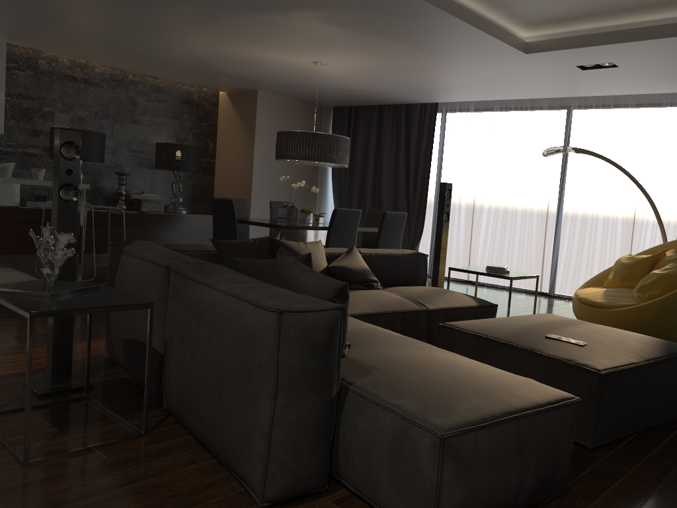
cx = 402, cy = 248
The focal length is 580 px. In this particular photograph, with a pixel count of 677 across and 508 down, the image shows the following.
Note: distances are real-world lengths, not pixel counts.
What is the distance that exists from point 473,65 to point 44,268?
4.50 metres

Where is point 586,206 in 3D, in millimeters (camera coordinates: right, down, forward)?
(2340, -535, 7382)

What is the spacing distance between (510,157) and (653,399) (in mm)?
5505

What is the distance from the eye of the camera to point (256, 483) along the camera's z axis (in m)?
1.92

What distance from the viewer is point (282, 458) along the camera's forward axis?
6.25 feet

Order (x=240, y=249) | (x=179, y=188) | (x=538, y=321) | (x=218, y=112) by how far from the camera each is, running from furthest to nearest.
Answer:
1. (x=218, y=112)
2. (x=179, y=188)
3. (x=240, y=249)
4. (x=538, y=321)

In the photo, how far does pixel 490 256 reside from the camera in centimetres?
814

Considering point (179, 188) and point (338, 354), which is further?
point (179, 188)

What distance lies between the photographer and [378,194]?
909 cm

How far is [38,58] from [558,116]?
645cm

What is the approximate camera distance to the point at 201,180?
28.8ft

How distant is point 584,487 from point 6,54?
24.9 feet

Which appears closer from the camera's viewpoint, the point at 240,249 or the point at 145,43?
the point at 240,249

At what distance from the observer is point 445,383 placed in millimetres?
2093

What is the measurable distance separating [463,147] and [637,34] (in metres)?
3.89

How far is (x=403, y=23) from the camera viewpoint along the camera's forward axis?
4.70 m

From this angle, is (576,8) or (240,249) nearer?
(240,249)

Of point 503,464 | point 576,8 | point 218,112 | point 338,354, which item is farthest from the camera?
point 218,112

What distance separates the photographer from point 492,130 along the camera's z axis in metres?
8.06

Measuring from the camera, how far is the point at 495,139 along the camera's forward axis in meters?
8.10

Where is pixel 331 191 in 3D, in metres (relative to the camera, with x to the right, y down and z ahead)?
(-1.18, -0.95, 9.69)

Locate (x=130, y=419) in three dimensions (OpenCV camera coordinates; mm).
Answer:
(-1207, 757, 2580)

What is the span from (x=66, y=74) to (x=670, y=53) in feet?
22.5
